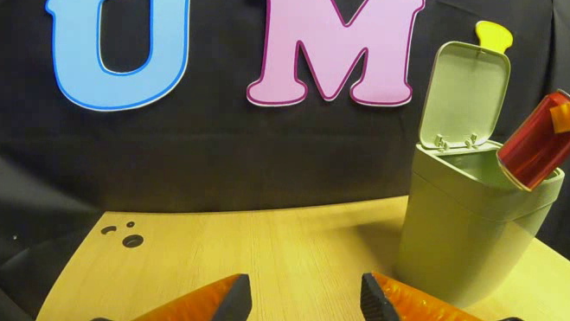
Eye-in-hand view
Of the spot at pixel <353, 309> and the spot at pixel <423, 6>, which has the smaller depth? The spot at pixel <353, 309>.
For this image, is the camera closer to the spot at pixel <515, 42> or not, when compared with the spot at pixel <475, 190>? No.
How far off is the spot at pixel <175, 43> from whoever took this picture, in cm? Approximately 41.5 cm.
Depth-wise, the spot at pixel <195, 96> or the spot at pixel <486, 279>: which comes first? The spot at pixel <486, 279>.
